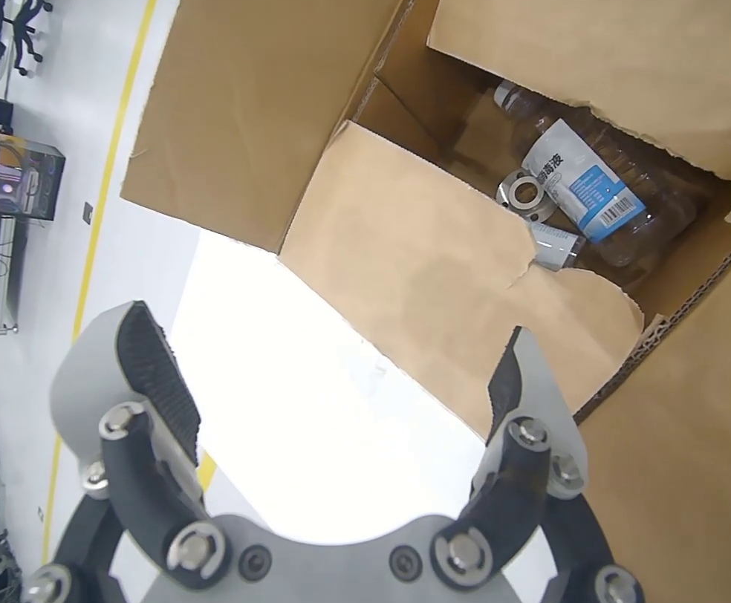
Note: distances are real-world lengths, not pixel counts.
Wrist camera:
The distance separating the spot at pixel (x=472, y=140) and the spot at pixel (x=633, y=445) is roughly 30 cm.
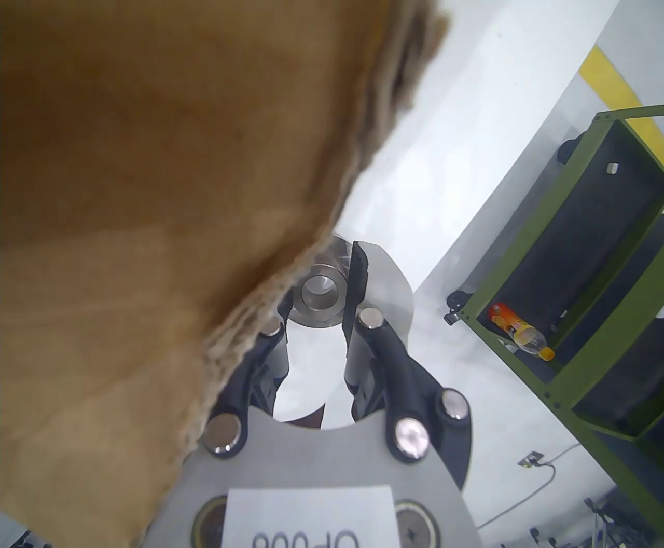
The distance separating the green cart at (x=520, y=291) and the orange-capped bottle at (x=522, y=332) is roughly 13 cm.
